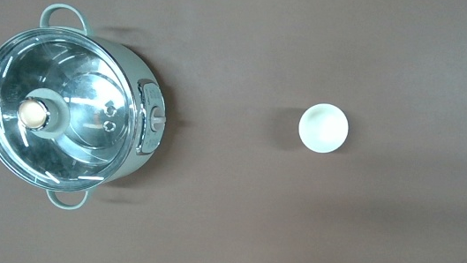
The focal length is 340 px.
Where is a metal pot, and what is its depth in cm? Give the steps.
Position in the image: (97, 133)
Edges: (8, 168), (127, 49)
Apparent span = √((127 - 8)² + (168 - 49)²) = 168 px
Real span ≈ 26.2 cm
Depth = focal length · real span / apparent span = 340 · 26.2 / 168 = 53.0 cm
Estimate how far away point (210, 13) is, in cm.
59.5
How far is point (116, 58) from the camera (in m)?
0.499
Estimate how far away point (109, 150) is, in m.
0.580
